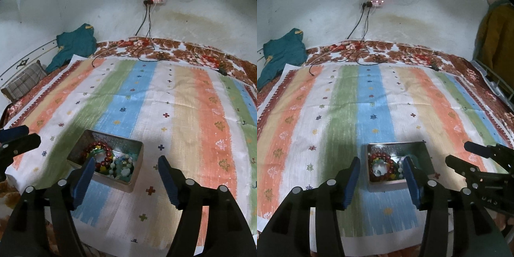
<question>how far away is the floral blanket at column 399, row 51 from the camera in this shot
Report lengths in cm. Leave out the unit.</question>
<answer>84.0</answer>
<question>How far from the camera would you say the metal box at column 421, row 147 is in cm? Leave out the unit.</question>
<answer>29.6</answer>
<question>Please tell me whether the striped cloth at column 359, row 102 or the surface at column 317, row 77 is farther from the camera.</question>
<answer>surface at column 317, row 77</answer>
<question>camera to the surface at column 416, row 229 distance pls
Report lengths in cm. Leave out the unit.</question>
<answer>18.9</answer>
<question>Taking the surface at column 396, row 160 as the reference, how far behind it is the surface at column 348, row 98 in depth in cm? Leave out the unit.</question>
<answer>14.3</answer>
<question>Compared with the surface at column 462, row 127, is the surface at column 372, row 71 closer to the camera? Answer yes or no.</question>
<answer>no</answer>
